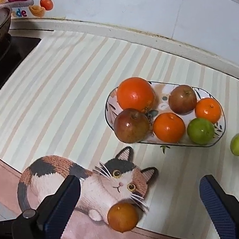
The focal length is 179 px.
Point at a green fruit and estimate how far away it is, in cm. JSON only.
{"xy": [200, 131], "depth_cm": 33.6}
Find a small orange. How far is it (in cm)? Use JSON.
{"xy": [122, 217], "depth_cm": 26.4}
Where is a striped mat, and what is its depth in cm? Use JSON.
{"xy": [56, 93], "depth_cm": 41.4}
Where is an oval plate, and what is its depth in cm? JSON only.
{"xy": [221, 131], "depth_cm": 37.8}
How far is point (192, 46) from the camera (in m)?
0.475
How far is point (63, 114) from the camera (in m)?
0.390
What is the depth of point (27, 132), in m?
0.361
